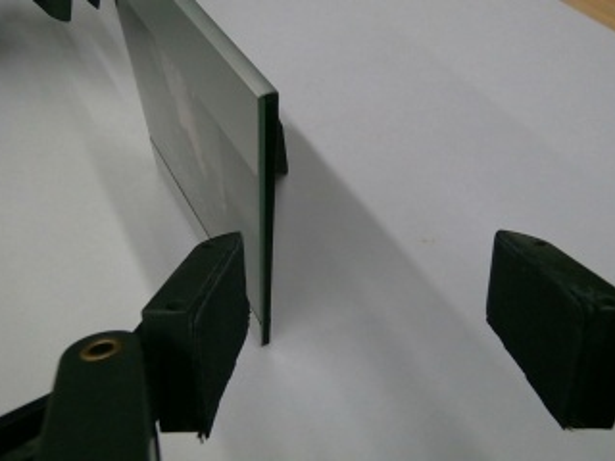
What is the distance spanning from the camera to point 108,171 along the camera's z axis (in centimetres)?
31.4

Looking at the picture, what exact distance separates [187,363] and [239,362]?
0.171 m

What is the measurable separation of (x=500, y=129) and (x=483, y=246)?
0.099 metres

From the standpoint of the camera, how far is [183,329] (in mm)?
68

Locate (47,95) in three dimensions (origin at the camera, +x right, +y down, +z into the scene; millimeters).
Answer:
(-220, -115, 365)

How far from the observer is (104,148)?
12.80 inches

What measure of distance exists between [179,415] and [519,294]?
0.226ft

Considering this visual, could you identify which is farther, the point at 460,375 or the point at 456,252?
the point at 456,252

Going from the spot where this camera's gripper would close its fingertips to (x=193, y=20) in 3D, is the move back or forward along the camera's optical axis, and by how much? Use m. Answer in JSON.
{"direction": "forward", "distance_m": 0.037}

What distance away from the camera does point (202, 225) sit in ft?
0.857

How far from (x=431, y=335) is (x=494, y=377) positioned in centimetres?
3.8

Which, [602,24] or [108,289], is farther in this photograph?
[602,24]

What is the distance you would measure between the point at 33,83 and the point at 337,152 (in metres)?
0.279

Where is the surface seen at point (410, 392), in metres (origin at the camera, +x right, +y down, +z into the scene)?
(0.053, 0.084, 0.213)

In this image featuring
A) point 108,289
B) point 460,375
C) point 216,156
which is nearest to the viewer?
point 216,156

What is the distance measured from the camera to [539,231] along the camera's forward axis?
0.817 ft

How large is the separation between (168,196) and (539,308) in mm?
262

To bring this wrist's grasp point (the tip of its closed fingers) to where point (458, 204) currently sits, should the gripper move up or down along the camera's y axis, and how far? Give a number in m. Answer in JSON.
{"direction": "up", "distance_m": 0.023}

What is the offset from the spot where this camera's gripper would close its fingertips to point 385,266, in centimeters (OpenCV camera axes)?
(3.1, 1.5, 13.7)

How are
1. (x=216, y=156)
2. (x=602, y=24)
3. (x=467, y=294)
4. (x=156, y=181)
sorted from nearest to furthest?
(x=216, y=156), (x=467, y=294), (x=156, y=181), (x=602, y=24)

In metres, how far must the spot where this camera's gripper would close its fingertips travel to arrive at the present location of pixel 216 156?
0.097

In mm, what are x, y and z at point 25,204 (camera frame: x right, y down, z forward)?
(-199, -18, 306)

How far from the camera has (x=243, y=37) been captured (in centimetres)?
37.8

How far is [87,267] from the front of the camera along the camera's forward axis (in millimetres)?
273

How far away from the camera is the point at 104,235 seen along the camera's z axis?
28.5cm

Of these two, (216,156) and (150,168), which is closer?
(216,156)

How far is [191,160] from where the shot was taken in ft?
0.741
